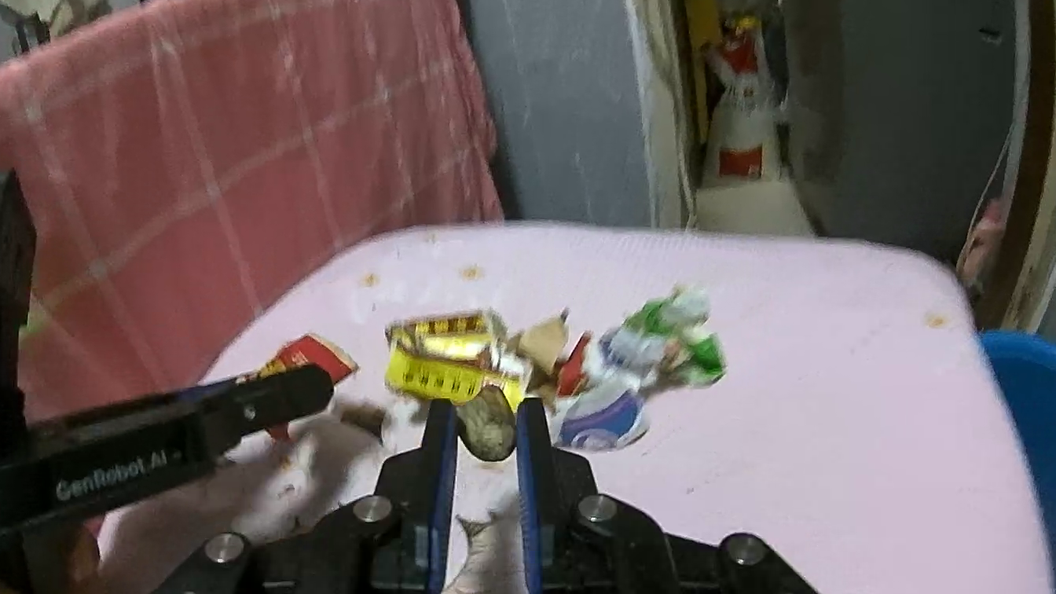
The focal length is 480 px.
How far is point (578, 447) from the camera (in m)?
0.182
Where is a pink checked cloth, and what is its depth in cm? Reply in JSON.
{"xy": [240, 127], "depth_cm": 30.7}
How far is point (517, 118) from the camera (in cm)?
66.7
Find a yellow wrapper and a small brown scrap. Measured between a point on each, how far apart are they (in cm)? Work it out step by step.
Yellow wrapper: at (441, 376), depth ≈ 20.2 cm
Small brown scrap: at (488, 430), depth ≈ 11.8 cm
Gap across the image ≈ 1.9 cm
Depth gap = 20.2 - 11.8 = 8.4 cm
Straight-line distance = √(gap across the image² + depth gap²) = √(1.9² + 8.4²) = 8.6 cm
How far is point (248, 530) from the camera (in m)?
0.172
